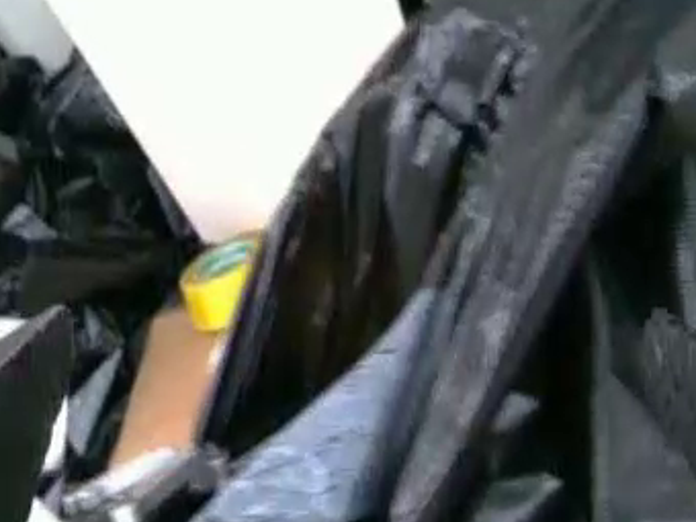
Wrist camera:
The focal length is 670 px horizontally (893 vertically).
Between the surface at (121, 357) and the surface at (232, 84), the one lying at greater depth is the surface at (121, 357).
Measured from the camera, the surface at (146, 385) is 78.7 cm away.
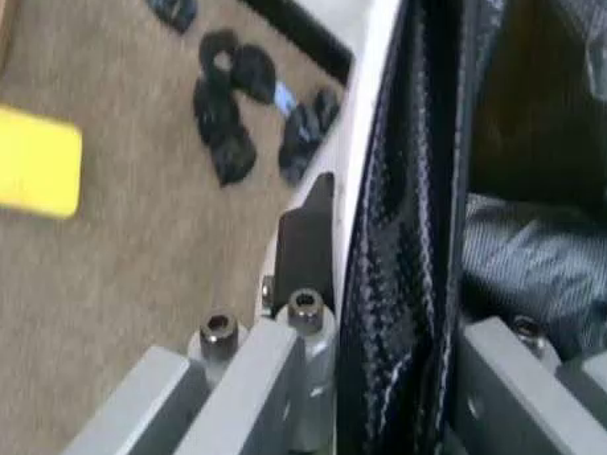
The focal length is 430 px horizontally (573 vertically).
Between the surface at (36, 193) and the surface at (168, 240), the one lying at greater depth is the surface at (168, 240).
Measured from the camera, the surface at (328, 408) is 9.3 cm away.
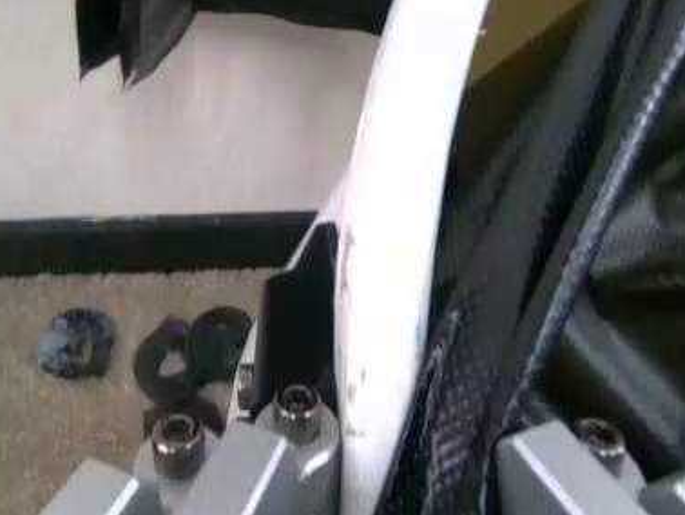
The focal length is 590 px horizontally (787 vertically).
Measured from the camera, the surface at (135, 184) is 45.7 cm away.
